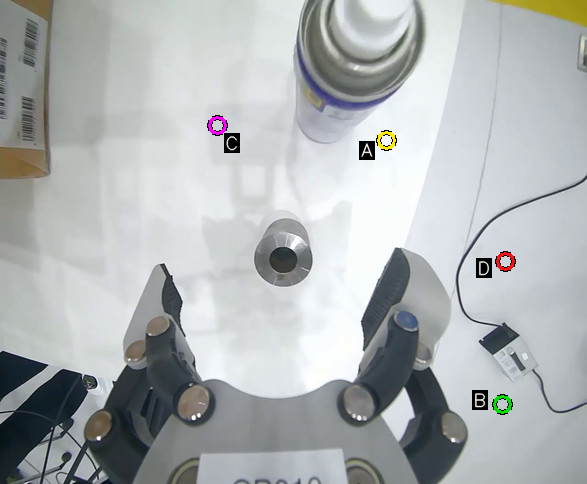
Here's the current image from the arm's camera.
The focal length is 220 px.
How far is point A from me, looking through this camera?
169 millimetres
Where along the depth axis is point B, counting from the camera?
906 millimetres
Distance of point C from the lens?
172 millimetres
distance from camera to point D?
720 millimetres
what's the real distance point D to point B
745 millimetres
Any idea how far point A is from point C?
133 millimetres
